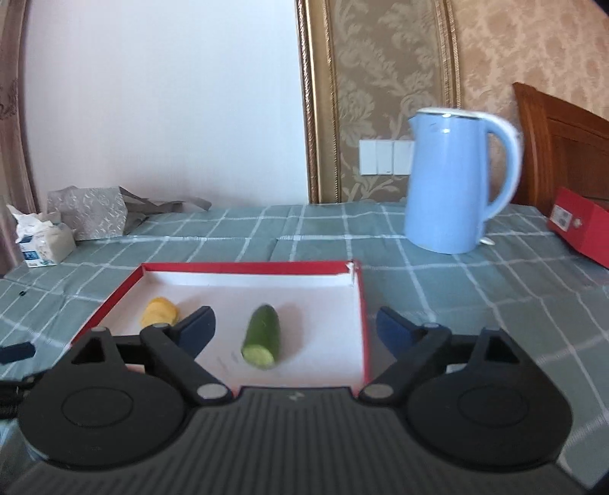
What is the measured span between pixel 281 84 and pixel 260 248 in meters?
0.492

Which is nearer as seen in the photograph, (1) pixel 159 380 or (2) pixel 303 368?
(1) pixel 159 380

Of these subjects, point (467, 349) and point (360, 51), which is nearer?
point (467, 349)

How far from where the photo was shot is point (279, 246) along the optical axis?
1.593 feet

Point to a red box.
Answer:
(581, 230)

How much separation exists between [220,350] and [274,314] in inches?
2.77

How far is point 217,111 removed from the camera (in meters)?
0.741

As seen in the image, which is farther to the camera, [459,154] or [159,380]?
[459,154]

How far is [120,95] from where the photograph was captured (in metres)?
0.722

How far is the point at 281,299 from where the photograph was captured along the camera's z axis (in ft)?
1.129

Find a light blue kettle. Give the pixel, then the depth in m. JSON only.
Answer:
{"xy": [453, 182], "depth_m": 0.388}

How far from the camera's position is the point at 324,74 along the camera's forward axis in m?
0.593

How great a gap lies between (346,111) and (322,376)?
0.600 meters

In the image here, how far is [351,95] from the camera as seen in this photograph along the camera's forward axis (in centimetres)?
61.6

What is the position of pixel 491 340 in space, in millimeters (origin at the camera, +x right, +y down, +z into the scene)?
(62, 31, 70)

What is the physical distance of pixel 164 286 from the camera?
38.8 centimetres

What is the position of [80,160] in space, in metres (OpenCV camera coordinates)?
(-0.820, -0.311, 0.824)

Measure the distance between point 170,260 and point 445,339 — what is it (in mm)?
472

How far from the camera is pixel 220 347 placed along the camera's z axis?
0.280 meters
